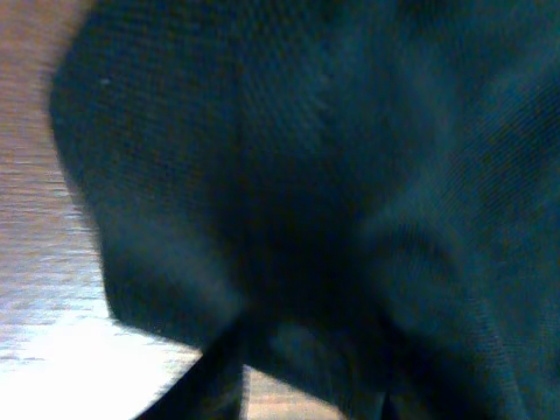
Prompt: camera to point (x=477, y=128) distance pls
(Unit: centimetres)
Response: 9.0 cm.

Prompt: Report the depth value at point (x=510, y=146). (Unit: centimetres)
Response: 9.0 cm.

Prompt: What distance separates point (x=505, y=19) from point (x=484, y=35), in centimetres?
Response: 0.6 cm.

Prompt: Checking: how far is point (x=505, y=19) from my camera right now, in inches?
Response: 3.3 in.

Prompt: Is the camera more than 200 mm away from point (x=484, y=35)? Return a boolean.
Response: False

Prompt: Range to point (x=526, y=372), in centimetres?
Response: 9.8 cm.

